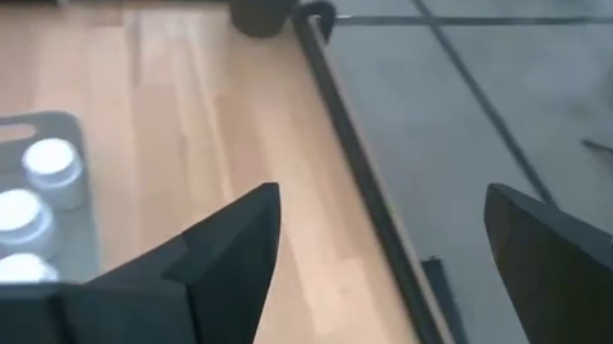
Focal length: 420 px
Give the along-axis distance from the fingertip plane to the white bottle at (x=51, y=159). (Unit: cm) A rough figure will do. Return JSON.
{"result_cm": 24}

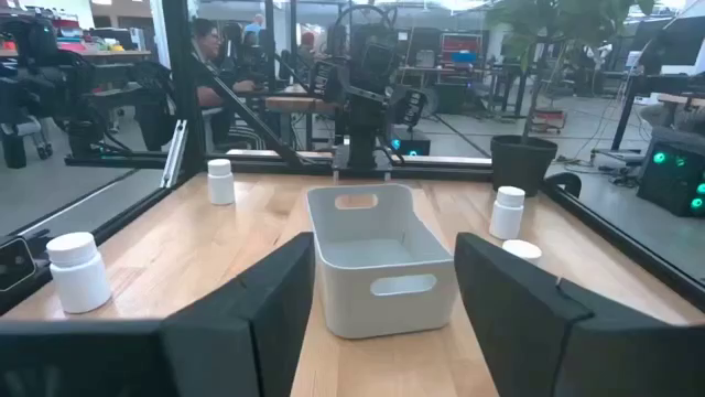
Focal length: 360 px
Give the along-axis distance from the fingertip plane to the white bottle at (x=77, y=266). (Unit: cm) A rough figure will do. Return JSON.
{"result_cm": 20}

